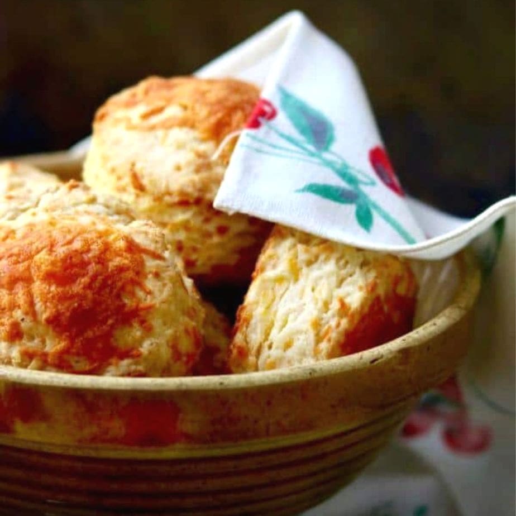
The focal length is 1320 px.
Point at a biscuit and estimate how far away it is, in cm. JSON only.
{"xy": [178, 167], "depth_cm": 41.4}
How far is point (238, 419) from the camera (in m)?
0.36
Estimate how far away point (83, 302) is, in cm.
36.6
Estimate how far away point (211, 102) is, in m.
0.43
